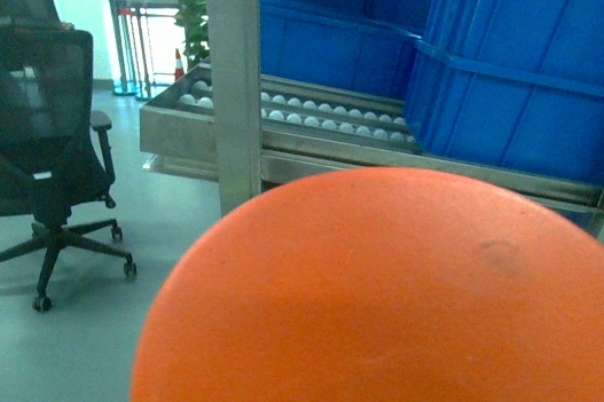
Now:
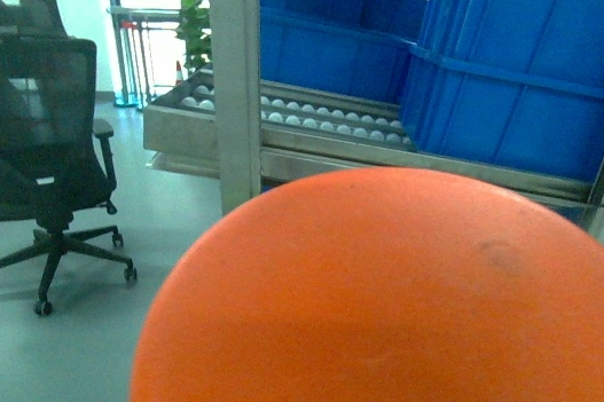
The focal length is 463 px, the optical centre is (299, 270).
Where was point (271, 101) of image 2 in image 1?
[271, 97]
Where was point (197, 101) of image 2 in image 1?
[196, 98]
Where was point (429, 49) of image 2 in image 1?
[435, 46]
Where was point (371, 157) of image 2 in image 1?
[375, 160]
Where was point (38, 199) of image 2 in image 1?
[35, 194]
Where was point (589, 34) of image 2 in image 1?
[603, 33]
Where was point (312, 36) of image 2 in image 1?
[314, 29]
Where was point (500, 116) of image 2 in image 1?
[508, 117]
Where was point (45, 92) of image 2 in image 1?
[41, 84]
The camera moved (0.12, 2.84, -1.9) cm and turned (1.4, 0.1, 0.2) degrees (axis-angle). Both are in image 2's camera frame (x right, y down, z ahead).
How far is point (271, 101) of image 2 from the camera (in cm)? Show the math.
Same point in image 1: (271, 97)
Lens distortion: small
Without the rotation = (271, 97) rotated by (-1.4, -0.1, -0.2) degrees = (270, 110)
Shift in y = 110 − 101 = 9 px, too small to triangulate
Depth by eye ≈ 111.2 cm
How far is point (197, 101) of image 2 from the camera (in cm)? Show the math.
Same point in image 1: (196, 98)
Lens distortion: small
Without the rotation = (196, 98) rotated by (-1.4, -0.1, -0.2) degrees = (195, 111)
Shift in y = 111 − 101 = 10 px
Pixels from centre = 111 − 270 = -159 px
Depth = (focal length × move down − pixels from centre × move ahead) / shift = (463 × 2.84 − (-159) × (-1.9)) / 10 = (1314.92 − 302.1) / 10 = 1012.82 / 10 = 101.3 cm
